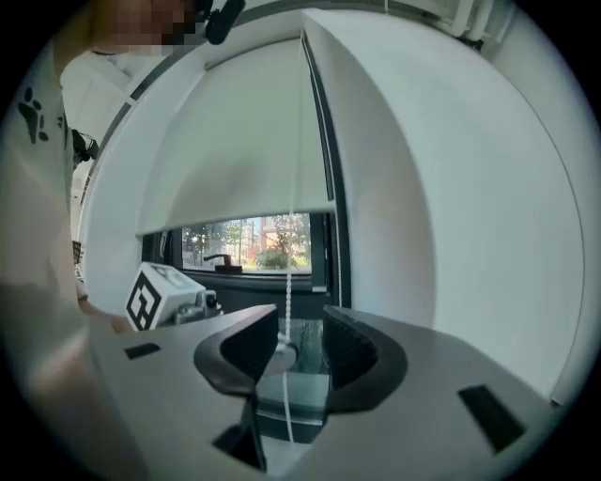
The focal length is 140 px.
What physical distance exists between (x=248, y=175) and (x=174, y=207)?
264 millimetres

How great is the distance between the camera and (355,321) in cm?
7.6

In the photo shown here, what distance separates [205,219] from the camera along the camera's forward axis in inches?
12.08

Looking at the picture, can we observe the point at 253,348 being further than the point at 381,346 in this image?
Yes

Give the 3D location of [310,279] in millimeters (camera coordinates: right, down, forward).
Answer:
(21, 98, 328)

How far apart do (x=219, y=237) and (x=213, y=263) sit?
102mm

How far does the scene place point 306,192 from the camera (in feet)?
0.901

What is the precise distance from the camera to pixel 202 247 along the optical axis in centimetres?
51.0

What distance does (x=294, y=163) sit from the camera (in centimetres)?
28.8

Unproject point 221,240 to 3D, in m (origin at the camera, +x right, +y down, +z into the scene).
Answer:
(-0.302, 0.008, 0.494)

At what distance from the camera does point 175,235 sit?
0.523 metres

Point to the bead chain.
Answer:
(290, 244)

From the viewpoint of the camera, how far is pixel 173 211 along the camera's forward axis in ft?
1.096

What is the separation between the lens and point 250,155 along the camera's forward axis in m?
0.311

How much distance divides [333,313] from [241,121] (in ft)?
1.688

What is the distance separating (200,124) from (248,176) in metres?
0.389

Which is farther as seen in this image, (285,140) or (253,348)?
(285,140)

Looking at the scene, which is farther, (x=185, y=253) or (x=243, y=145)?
(x=185, y=253)
